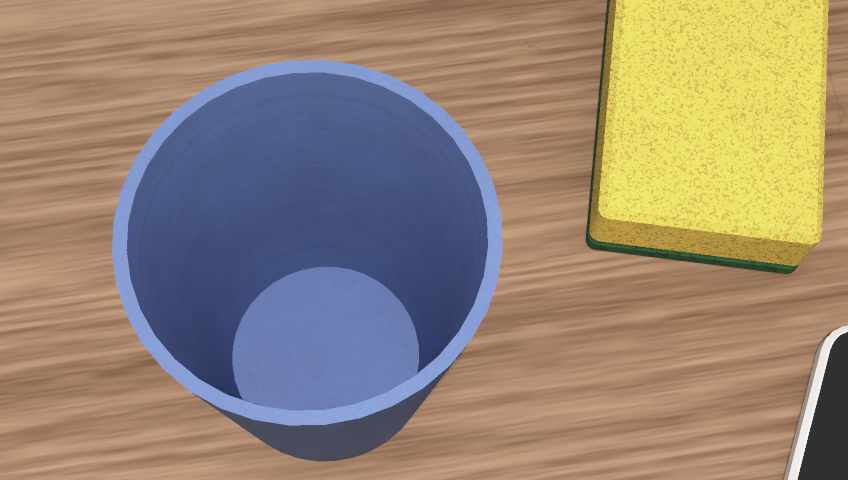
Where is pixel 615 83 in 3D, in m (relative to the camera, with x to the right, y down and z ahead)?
(0.052, -0.043, 0.380)

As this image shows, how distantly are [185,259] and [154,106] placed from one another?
91mm

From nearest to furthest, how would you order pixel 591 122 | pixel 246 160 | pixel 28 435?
pixel 246 160, pixel 28 435, pixel 591 122

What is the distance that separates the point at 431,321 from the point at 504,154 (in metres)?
0.067

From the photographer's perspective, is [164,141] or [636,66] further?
[636,66]

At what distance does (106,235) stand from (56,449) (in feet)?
0.200

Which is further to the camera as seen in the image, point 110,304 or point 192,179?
point 110,304

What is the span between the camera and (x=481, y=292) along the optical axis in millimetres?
285

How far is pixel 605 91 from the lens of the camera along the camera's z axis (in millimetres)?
389

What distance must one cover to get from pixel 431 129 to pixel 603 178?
0.084 meters

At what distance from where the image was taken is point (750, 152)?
374 millimetres

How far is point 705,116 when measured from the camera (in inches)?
14.85

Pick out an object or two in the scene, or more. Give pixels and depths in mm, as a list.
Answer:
- cup (308, 252): 375 mm

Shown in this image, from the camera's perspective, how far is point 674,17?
1.271ft

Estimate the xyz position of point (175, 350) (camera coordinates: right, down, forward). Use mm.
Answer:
(-53, 23, 297)

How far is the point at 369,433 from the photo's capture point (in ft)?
1.040

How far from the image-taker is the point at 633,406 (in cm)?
37.7

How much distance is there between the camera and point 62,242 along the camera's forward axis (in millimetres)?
389
